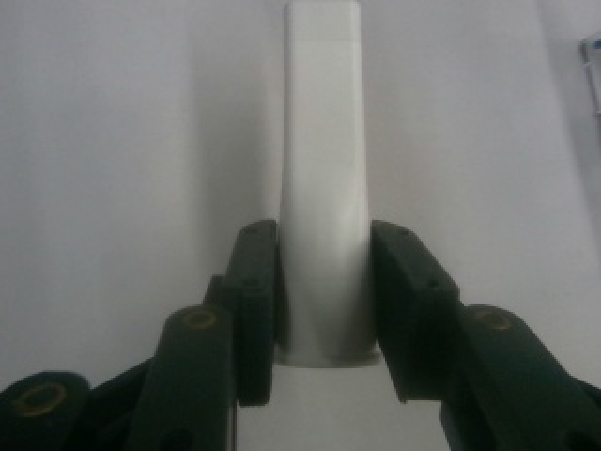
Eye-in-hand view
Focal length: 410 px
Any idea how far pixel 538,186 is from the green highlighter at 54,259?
I can't spot any green highlighter.
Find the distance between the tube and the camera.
3.1 in
